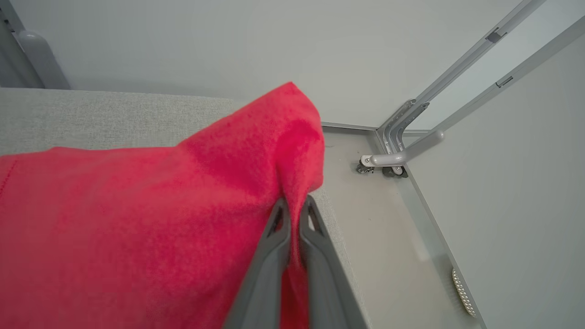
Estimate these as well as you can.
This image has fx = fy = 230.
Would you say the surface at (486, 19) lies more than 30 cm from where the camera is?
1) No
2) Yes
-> 2
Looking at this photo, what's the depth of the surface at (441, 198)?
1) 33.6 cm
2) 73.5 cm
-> 2
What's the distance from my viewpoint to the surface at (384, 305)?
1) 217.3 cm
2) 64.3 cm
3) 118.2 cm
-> 2
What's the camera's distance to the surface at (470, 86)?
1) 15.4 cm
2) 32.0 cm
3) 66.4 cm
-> 3
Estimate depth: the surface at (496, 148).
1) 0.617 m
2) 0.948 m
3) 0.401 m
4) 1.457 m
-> 1
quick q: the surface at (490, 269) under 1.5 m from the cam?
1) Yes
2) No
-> 1
